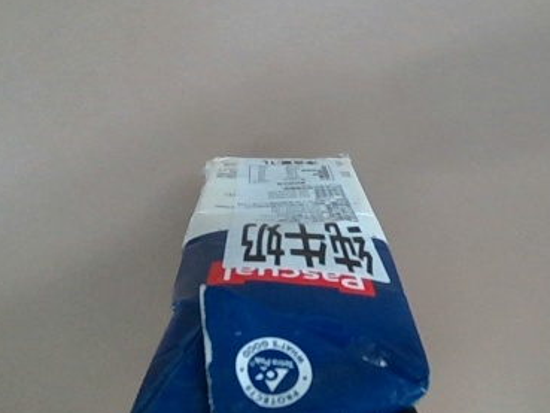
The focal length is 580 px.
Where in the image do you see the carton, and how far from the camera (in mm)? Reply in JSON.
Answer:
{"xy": [295, 313], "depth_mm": 150}

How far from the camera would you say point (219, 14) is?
0.42m

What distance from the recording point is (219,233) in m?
0.21

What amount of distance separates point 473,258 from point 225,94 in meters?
0.24

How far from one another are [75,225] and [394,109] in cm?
27.0

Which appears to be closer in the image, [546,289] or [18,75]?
[18,75]

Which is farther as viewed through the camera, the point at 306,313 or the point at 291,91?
the point at 291,91

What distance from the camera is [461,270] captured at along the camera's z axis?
0.47 m

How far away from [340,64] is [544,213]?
0.21m

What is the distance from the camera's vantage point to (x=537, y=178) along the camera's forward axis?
0.45 metres

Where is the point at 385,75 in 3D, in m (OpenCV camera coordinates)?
(0.083, -0.099, 0.428)

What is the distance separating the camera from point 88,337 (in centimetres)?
51.0

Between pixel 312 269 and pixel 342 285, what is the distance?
1.3 cm

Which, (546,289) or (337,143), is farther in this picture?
(546,289)

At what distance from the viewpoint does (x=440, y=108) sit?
0.43 m

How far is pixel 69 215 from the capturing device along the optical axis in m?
0.48

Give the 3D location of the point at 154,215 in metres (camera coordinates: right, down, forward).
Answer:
(-0.095, 0.007, 0.473)

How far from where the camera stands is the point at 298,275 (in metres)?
0.17
